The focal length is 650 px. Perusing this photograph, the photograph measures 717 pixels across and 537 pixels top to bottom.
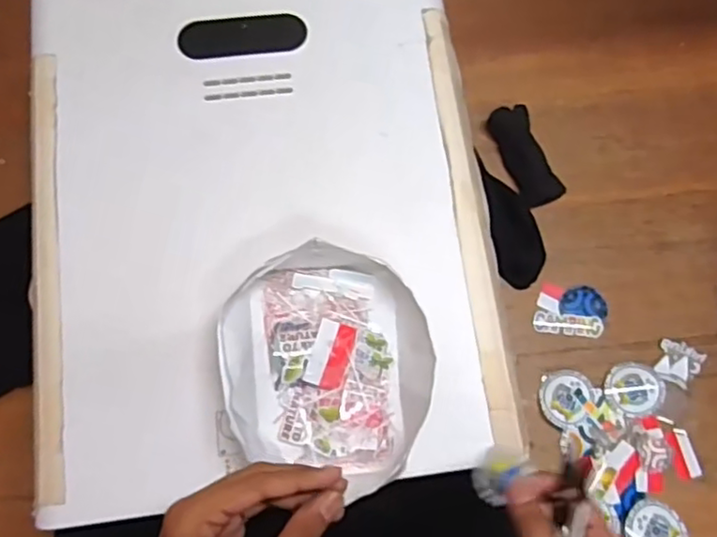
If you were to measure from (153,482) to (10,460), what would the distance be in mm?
251

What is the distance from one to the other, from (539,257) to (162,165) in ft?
1.39

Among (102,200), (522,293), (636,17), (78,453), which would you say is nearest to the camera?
(78,453)

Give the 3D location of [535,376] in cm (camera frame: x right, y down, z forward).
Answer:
(19.6, 12.0, 72.1)

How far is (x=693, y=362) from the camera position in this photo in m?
0.72

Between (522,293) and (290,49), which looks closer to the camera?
(290,49)

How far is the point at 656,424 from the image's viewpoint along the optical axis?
0.71m

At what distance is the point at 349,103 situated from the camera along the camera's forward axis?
0.61m

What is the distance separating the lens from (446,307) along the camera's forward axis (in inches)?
22.39

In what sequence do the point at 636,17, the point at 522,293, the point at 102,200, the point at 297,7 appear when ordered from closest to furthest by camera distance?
the point at 102,200
the point at 297,7
the point at 522,293
the point at 636,17

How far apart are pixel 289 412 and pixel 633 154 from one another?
1.777 feet

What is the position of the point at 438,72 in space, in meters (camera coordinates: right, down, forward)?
(0.077, -0.189, 0.626)

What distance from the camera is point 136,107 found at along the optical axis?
60.4 cm

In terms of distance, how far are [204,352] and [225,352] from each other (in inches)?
2.59

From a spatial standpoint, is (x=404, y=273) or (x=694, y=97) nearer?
(x=404, y=273)

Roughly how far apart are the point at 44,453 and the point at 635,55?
80.4cm

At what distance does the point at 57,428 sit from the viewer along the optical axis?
52.8 centimetres

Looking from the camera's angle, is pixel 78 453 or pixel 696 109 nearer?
pixel 78 453

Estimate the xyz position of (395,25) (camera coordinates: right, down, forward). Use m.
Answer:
(0.036, -0.235, 0.631)

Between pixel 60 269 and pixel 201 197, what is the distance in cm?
13.5

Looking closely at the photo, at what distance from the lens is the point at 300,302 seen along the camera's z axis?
552mm

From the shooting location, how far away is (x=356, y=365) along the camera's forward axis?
1.763 ft

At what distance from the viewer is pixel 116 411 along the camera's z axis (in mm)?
538
